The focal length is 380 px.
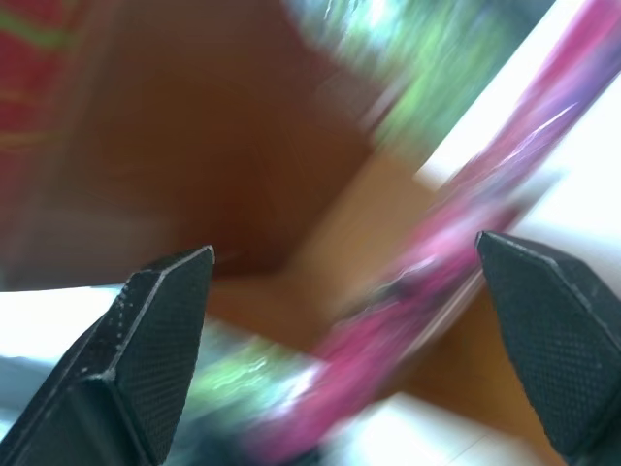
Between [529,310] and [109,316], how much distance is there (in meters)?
0.086

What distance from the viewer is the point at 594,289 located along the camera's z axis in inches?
2.83

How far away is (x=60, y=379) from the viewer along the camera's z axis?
0.199ft

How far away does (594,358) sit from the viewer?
65mm

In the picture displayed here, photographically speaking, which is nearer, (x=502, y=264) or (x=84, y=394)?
(x=84, y=394)

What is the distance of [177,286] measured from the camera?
8.1 centimetres

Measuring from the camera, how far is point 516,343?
3.50 inches

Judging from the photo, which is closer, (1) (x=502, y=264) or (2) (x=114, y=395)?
(2) (x=114, y=395)

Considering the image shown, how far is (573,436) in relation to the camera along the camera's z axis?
0.070 metres

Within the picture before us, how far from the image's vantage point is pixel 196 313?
0.092m

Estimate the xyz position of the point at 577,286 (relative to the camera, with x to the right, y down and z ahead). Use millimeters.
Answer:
(51, 10, 72)

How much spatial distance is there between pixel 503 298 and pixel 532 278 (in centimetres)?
1.4

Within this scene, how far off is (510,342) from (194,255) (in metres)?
0.080

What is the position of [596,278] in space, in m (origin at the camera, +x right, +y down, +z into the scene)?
(0.057, 0.009, 0.075)

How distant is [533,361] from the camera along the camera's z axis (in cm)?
8.3

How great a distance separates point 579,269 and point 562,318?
0.039 ft

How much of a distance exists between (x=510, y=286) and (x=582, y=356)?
2.6cm

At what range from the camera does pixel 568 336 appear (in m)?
0.072

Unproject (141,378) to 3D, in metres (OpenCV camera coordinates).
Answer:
(-0.030, 0.026, 0.068)

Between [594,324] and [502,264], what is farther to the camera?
[502,264]
